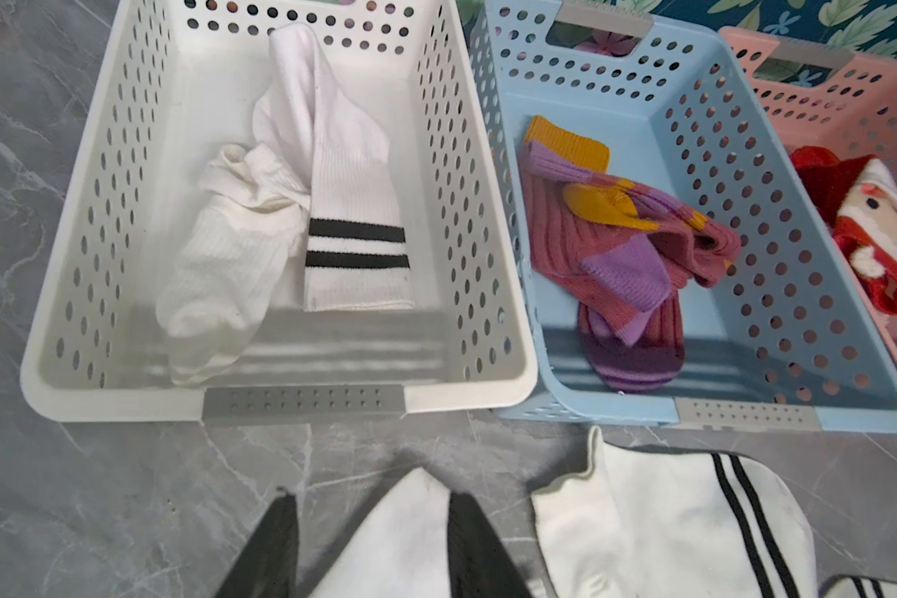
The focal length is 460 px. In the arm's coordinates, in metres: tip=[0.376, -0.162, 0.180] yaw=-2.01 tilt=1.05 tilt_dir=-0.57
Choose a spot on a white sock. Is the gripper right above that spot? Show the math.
White sock: pixel (384, 592)
Spot straight below the gripper: (309, 550)
Error right in the image ≈ 0.036 m
Error up in the image ≈ -0.016 m
Image right, in the arm's axes = (cos(yaw), sin(yaw)) = (cos(-2.01), sin(-2.01)) = (-0.425, -0.905)
Image up, in the arm's axes = (-sin(yaw), cos(yaw)) = (0.905, -0.425)
Move = error right × image right + error up × image up = 0.036 × (-0.425, -0.905) + (-0.016) × (0.905, -0.425) = (-0.030, -0.026) m
Target = tip + move = (0.376, -0.162) + (-0.030, -0.026) = (0.346, -0.188) m
Length of the move = √((-0.030)² + (-0.026)²) = 0.040 m
Lined up (within 0.02 m)? 0.040 ≥ 0.02, so no
